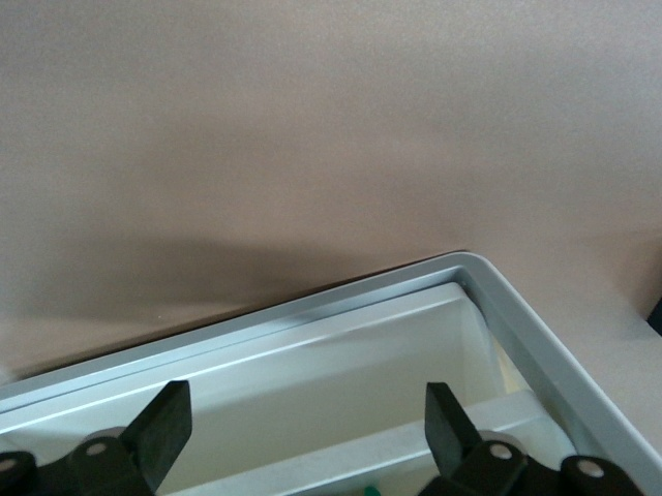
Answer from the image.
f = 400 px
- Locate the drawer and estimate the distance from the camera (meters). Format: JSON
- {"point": [340, 351], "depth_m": 0.202}
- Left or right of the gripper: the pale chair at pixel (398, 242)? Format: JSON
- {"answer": null}
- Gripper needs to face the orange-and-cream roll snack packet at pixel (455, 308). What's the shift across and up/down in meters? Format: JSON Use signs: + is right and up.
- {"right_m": null, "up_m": null}
